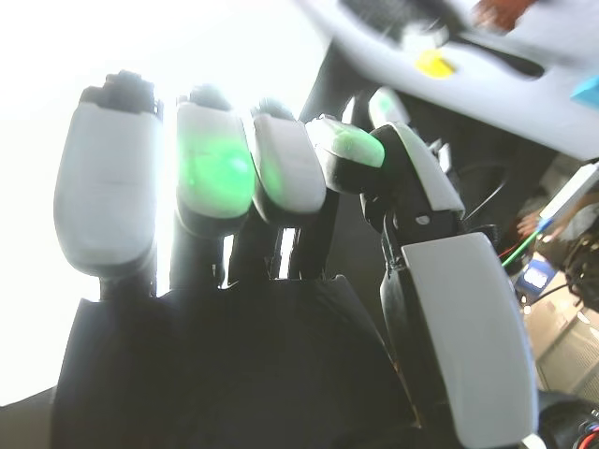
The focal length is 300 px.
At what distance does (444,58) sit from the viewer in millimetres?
512
